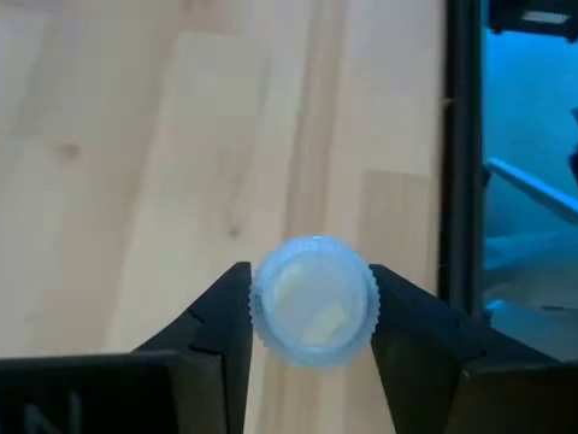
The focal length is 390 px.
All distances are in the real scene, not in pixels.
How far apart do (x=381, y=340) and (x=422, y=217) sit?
0.175 metres

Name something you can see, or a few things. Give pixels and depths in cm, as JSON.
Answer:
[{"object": "white-capped bottle", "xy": [314, 300], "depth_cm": 9.5}]

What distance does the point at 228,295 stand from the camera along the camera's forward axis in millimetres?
83

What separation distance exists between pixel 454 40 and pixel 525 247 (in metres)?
0.441

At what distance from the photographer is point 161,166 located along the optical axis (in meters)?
0.255

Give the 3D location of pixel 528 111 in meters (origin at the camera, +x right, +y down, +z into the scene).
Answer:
(0.654, -0.289, 1.081)

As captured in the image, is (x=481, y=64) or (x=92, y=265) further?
(x=481, y=64)

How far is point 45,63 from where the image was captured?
0.898ft

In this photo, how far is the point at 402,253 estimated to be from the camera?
9.69 inches

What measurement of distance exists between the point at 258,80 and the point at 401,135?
0.107 meters

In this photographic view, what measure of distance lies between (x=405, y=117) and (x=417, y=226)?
78 mm

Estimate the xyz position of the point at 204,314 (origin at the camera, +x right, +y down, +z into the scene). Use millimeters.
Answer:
(-16, 19, 75)

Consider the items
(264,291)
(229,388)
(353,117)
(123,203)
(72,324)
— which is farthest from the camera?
(353,117)

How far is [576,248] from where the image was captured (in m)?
0.556

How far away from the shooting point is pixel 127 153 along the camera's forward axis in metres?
0.257

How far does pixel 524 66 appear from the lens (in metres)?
1.122

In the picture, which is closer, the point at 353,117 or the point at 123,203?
the point at 123,203

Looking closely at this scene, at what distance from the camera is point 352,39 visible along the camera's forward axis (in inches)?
11.38
